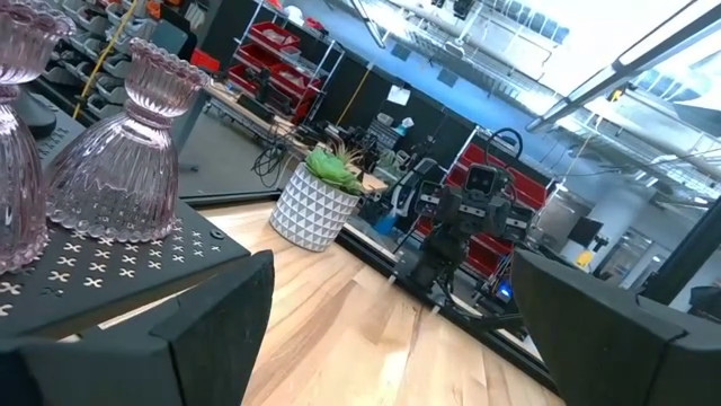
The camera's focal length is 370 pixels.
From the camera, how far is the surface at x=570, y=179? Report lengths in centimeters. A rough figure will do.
Approximately 474 cm.
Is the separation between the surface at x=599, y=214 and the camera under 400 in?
Yes
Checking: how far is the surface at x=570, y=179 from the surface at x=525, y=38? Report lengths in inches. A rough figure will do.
roughly 74 in
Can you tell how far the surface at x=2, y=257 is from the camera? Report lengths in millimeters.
I'd estimate 131 mm.
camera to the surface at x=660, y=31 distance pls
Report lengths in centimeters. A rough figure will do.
310 cm from the camera.
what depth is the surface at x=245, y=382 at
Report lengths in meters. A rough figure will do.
I'd say 0.09 m.
